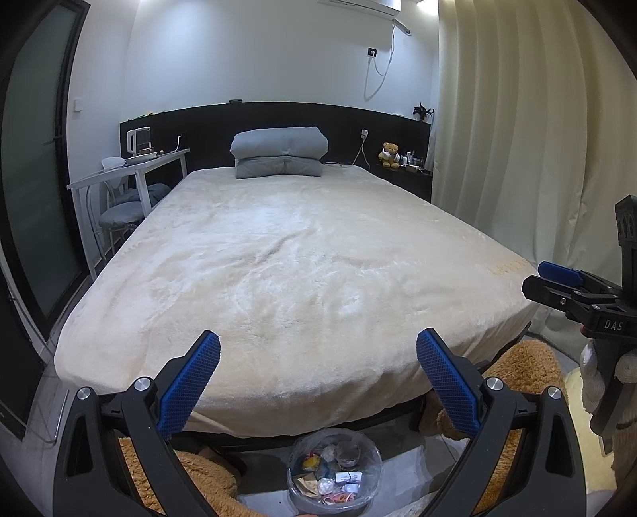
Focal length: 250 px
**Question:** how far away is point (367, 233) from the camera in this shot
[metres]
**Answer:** 0.795

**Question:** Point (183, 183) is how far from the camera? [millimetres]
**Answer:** 1394

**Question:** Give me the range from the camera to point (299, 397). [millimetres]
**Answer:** 354

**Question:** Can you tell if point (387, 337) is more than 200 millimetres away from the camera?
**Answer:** Yep

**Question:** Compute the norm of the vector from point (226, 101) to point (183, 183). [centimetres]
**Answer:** 90.3

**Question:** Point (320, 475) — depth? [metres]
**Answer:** 0.513

